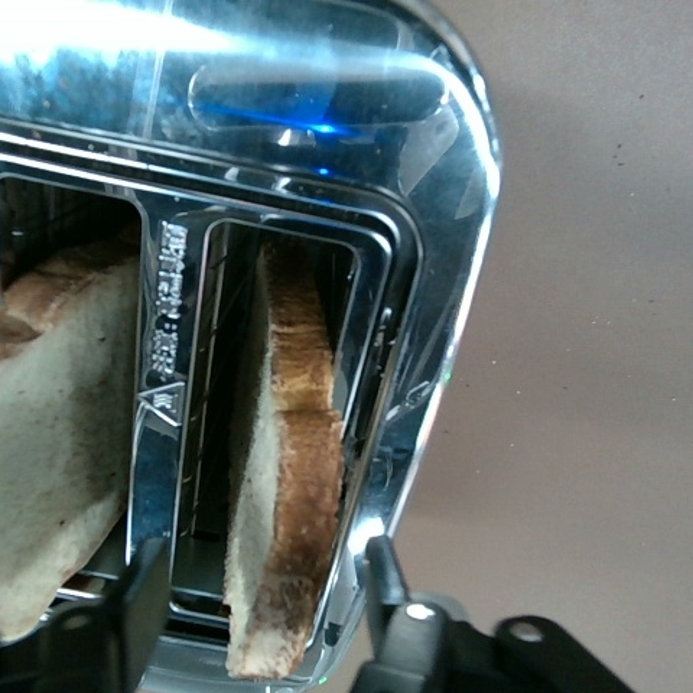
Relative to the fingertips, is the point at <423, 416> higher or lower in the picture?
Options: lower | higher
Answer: higher
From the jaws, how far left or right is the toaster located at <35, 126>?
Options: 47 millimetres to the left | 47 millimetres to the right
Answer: 47 millimetres to the left
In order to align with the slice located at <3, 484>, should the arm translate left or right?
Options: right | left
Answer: left
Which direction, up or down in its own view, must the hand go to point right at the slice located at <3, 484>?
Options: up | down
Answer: up
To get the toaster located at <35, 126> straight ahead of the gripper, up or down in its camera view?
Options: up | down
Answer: up
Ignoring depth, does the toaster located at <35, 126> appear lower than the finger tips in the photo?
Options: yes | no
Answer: no
